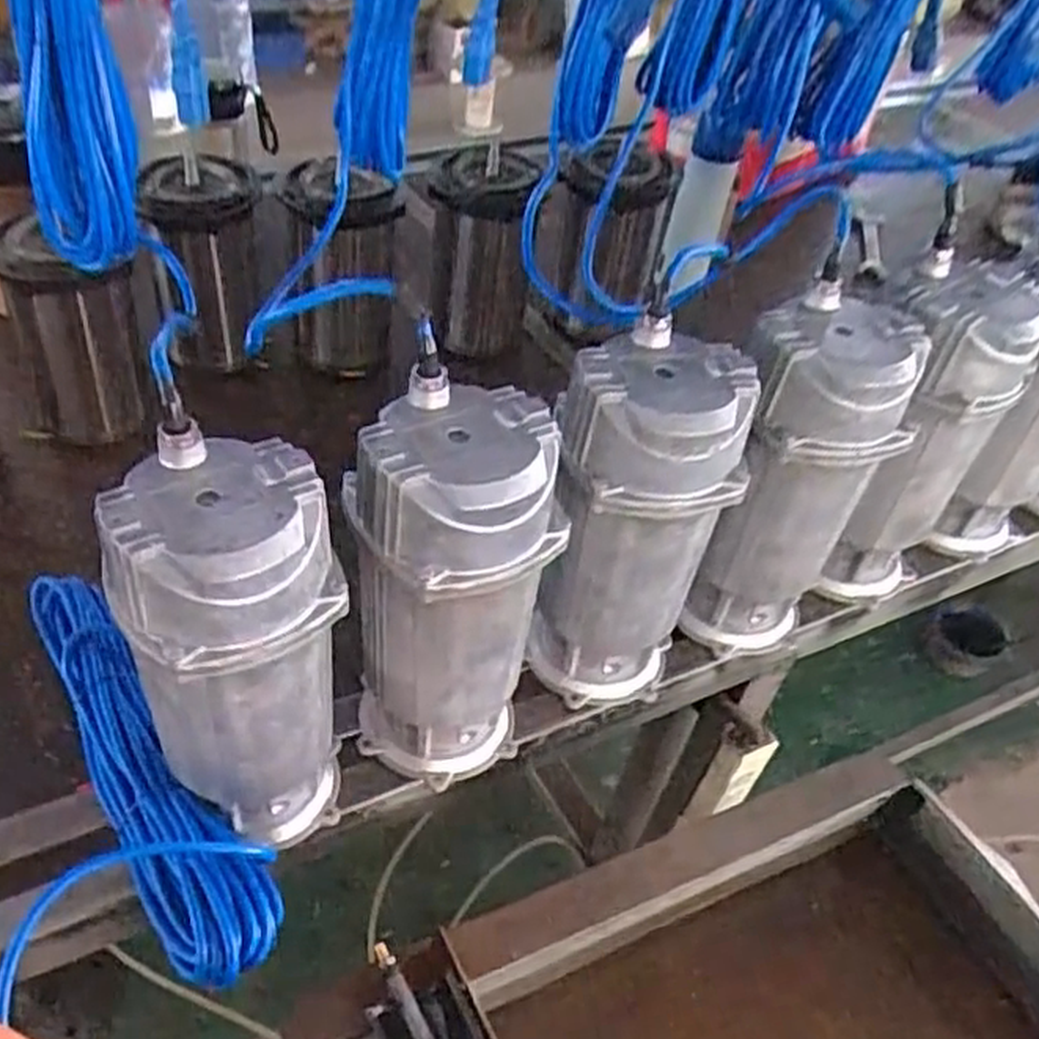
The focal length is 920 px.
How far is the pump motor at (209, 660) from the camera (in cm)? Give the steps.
Endpoints: (187, 416), (288, 847)
Actual size ≈ 29.1 cm
Apparent size = √((288 − 187)² + (847 − 416)²) = 443 px
Distance from the camera = focal length × actual size ÷ apparent size = 920 × 29.1 ÷ 443 = 60.4 cm
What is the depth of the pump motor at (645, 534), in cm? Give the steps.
Endpoints: (667, 319), (612, 702)
Actual size ≈ 30.4 cm
Apparent size = √((667 − 612)² + (702 − 319)²) = 387 px
Distance from the camera = focal length × actual size ÷ apparent size = 920 × 30.4 ÷ 387 = 72.3 cm
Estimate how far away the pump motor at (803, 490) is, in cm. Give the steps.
Endpoints: (836, 282), (742, 652)
Actual size ≈ 31.9 cm
Apparent size = √((836 − 742)² + (652 − 282)²) = 382 px
Distance from the camera = focal length × actual size ÷ apparent size = 920 × 31.9 ÷ 382 = 76.8 cm
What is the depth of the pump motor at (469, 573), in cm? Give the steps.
Endpoints: (440, 367), (469, 776)
Actual size ≈ 29.3 cm
Apparent size = √((469 − 440)² + (776 − 367)²) = 410 px
Distance from the camera = focal length × actual size ÷ apparent size = 920 × 29.3 ÷ 410 = 65.7 cm
